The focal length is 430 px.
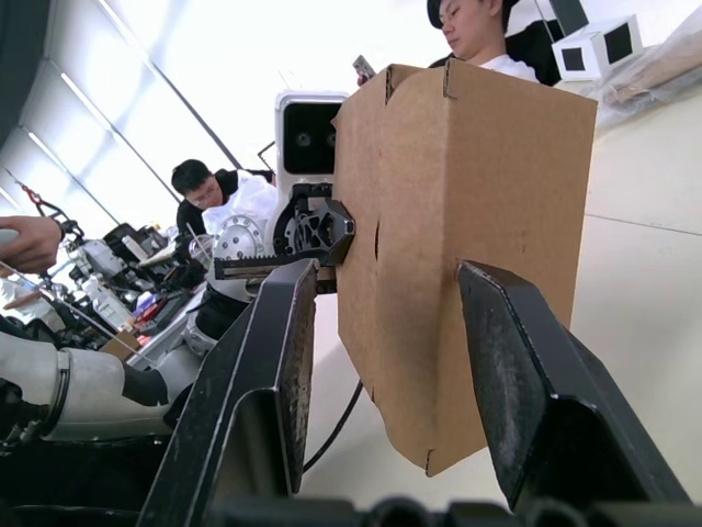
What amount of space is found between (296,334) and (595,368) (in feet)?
0.15

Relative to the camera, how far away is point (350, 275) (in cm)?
16.5

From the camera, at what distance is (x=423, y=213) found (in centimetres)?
10.8

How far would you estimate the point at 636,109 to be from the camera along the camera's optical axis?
553mm

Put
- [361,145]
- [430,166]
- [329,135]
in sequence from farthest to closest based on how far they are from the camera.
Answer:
[329,135]
[361,145]
[430,166]

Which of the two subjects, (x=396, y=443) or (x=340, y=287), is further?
(x=340, y=287)

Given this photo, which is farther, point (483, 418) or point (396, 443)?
point (396, 443)

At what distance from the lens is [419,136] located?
0.11 m

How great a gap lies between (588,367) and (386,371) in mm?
69

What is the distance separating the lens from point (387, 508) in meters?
0.05

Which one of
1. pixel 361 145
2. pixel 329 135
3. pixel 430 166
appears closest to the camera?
pixel 430 166

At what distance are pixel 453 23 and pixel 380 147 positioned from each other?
1094 millimetres

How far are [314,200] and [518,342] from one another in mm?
182

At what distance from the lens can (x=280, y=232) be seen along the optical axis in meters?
0.25

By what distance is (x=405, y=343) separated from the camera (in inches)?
4.53

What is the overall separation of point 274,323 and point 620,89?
0.69m

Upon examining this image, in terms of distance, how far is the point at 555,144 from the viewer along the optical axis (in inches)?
4.66

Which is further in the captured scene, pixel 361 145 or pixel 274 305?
pixel 361 145

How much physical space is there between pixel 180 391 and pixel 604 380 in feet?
1.15

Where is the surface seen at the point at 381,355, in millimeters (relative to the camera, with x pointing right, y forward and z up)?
(9, 126, -28)

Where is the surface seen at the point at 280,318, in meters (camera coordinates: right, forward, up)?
(-0.011, 0.069, -0.010)

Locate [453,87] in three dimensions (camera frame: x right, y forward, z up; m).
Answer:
(0.024, 0.098, 0.039)

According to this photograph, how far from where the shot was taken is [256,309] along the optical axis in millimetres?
72
